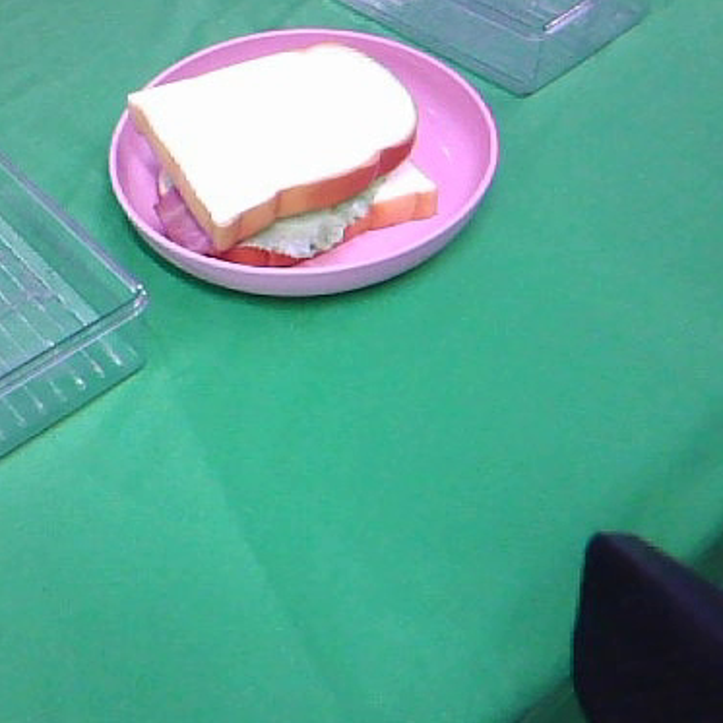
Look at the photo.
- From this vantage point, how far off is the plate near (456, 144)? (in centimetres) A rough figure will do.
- approximately 54 cm
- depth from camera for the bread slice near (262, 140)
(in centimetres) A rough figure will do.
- approximately 49 cm
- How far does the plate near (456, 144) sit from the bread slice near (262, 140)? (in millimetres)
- approximately 122 mm
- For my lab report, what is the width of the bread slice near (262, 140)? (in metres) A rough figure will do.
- approximately 0.13 m
